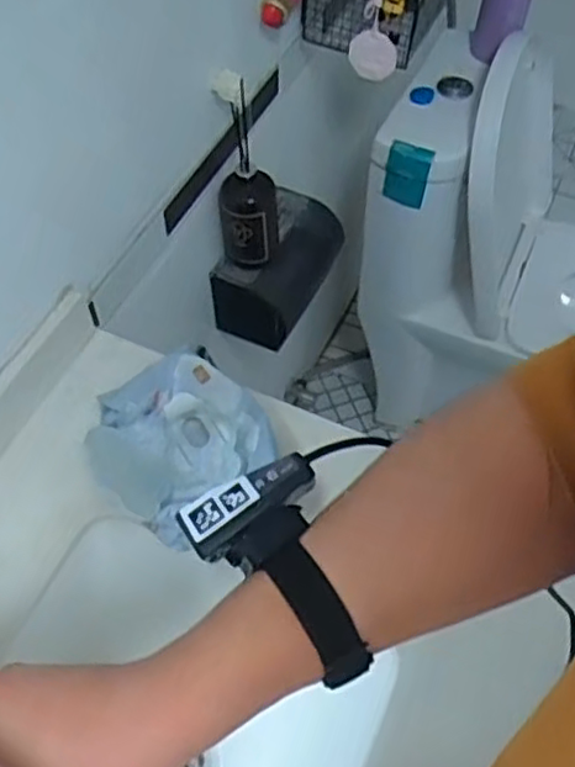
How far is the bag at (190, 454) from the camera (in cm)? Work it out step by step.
Endpoints: (246, 388), (127, 509)
True span ≈ 15.9 cm
Span in pixels = √((246 − 127)² + (509 − 388)²) = 170 px
Focal length ≈ 780 px
Depth = focal length × true span ÷ span in pixels = 780 × 15.9 ÷ 170 = 73.0 cm
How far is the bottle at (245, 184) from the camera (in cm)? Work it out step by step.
Endpoints: (239, 77), (256, 268)
True span ≈ 24.8 cm
Span in pixels = √((256 − 239)² + (268 − 77)²) = 192 px
Depth = focal length × true span ÷ span in pixels = 780 × 24.8 ÷ 192 = 100.8 cm
